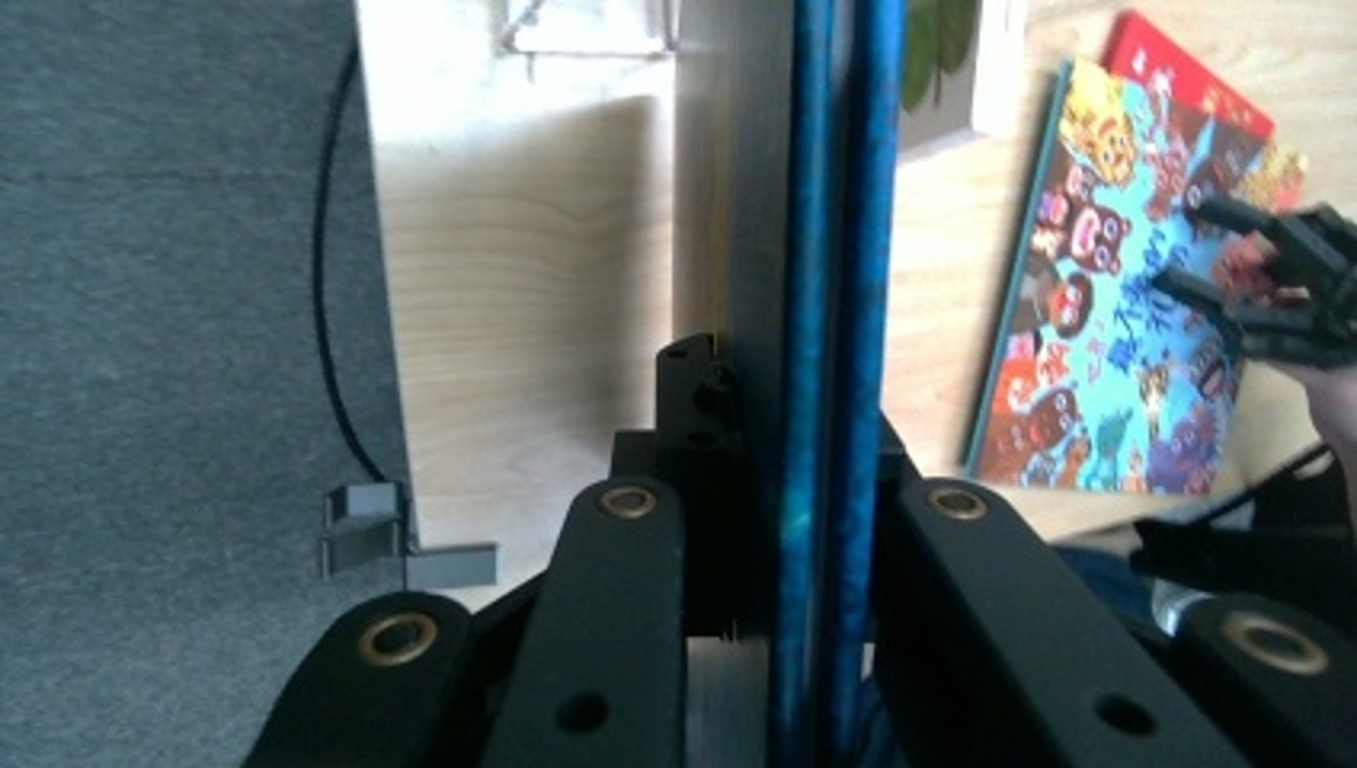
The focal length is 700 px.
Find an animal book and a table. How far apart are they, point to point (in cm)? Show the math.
Animal book: pixel (1102, 356), depth ≈ 47.3 cm
Table: pixel (529, 321), depth ≈ 34.2 cm
Offset across the image ≈ 36.4 cm
Depth offset = 47.3 - 34.2 = 13.1 cm
Straight-line distance = √(offset across the image² + depth offset²) = √(36.4² + 13.1²) = 38.7 cm
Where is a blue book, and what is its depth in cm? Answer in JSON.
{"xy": [830, 321], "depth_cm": 6.6}
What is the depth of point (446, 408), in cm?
33.5
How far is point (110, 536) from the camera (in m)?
0.85
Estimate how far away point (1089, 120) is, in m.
0.43
